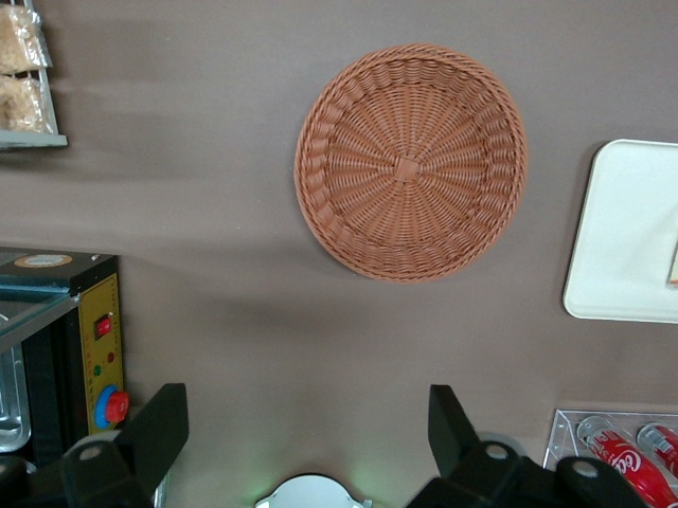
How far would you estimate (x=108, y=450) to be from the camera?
0.106 meters

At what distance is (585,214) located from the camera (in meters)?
0.591

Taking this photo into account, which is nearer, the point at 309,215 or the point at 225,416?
the point at 309,215

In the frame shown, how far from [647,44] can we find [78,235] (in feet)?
2.664

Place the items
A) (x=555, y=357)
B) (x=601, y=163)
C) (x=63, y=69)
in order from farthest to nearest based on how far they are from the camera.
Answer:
(x=555, y=357) > (x=601, y=163) > (x=63, y=69)

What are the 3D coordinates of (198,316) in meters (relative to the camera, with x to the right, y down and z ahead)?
(-0.213, 0.086, 0.611)

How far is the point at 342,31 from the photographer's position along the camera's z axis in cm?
52.2

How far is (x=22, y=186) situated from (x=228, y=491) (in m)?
0.565

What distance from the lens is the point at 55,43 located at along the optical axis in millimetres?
512

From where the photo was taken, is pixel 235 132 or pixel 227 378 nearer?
pixel 235 132

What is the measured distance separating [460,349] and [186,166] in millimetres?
485

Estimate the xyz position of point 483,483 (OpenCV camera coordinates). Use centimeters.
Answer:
(3.2, 5.0, 9.2)

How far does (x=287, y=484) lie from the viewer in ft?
2.201

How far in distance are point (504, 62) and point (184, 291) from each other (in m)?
0.544

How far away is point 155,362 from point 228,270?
7.45 inches

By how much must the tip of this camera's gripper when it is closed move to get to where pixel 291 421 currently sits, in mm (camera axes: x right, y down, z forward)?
(-69, 210, 499)

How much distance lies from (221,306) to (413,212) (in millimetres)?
311

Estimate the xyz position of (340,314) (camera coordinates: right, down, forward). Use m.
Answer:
(-0.002, 0.083, 0.620)

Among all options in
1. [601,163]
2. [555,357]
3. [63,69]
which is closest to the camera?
[63,69]

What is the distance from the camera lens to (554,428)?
0.685m

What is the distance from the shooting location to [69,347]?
0.482 m

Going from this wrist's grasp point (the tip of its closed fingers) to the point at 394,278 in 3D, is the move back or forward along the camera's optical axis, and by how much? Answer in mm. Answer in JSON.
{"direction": "forward", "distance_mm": 388}

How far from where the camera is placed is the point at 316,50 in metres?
0.526

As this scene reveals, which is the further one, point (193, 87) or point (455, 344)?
point (455, 344)

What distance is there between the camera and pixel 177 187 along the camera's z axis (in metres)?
0.563

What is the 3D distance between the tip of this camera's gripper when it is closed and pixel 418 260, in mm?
424

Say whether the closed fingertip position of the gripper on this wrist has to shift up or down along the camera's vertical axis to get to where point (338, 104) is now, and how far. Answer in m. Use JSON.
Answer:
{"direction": "up", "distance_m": 0.246}
